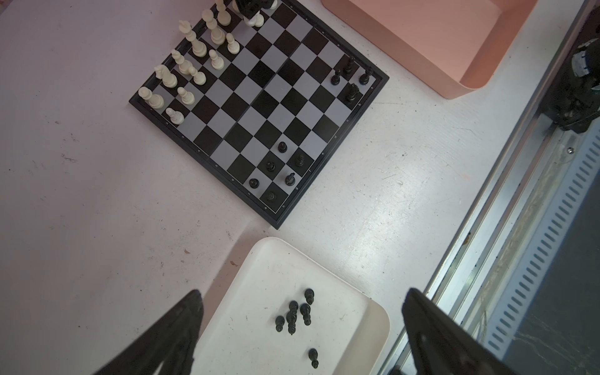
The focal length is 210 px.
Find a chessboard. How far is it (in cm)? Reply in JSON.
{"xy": [269, 100], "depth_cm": 28.2}
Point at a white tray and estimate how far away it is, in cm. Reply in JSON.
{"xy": [240, 345], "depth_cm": 27.1}
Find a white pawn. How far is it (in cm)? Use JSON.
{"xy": [152, 99], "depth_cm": 26.4}
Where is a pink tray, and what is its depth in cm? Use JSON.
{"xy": [448, 39], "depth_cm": 32.0}
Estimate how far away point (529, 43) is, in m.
0.329
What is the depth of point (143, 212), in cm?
28.3
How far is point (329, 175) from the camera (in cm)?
29.8
